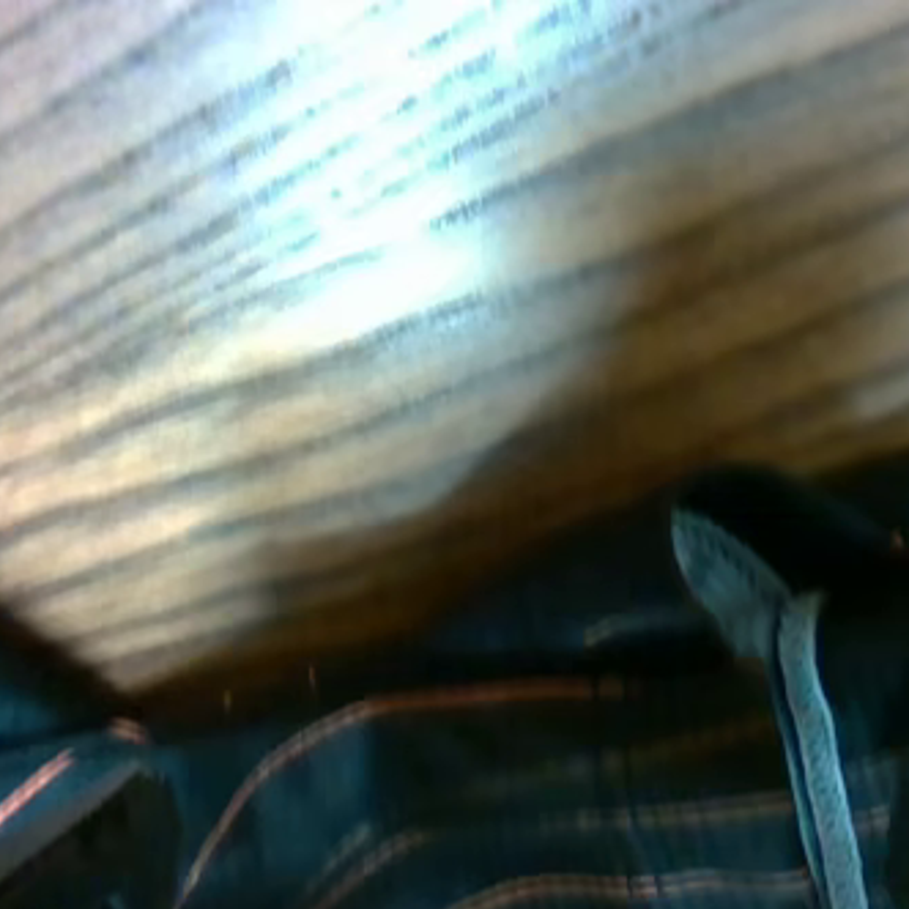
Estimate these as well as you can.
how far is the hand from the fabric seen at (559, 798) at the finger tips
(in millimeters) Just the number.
12
